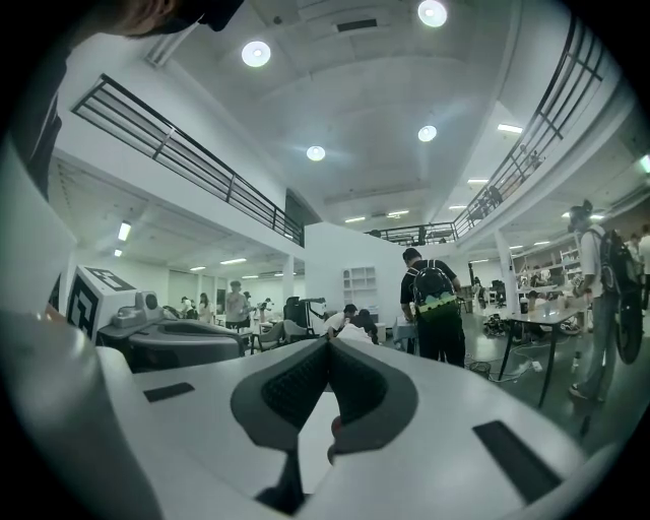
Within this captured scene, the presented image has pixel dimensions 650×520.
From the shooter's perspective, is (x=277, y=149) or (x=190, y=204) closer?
(x=190, y=204)

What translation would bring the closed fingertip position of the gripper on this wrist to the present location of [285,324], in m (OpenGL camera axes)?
(-0.689, -1.022, -2.293)

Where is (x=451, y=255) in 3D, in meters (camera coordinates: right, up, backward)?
(4.967, 0.182, -5.202)

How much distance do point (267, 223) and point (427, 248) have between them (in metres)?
5.861

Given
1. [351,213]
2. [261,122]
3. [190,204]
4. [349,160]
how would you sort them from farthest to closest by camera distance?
[351,213]
[349,160]
[261,122]
[190,204]

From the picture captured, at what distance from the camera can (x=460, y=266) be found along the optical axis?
528.1cm

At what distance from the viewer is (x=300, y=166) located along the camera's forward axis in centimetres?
518.4

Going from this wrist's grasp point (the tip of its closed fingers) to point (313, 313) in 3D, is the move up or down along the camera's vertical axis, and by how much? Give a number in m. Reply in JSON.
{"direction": "down", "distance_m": 1.416}

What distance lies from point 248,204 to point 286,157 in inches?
97.40

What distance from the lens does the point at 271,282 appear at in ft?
22.462

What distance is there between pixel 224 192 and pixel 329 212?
594.7cm

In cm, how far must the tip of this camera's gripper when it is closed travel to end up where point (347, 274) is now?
473.9

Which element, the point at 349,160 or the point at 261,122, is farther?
the point at 349,160

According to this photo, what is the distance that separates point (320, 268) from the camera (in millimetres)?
5158

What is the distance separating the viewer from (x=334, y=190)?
664.8cm

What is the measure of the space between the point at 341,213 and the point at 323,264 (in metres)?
4.327

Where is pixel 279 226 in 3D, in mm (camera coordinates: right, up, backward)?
(-1563, 1076, -4822)

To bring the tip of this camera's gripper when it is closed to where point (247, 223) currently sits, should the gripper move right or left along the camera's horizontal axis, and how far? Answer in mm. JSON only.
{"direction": "left", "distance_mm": 1924}

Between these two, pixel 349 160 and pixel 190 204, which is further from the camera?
pixel 349 160

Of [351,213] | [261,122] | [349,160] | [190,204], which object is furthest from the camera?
[351,213]

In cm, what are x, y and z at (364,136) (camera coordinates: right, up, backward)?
(121.9, 414.7, -427.6)

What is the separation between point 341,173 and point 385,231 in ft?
10.098

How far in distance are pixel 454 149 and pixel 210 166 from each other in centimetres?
770.3

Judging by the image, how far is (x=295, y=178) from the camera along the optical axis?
5.683 meters

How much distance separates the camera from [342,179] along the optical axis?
6.082 metres

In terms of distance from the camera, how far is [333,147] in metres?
4.635

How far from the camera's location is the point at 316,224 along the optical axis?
5.594 m
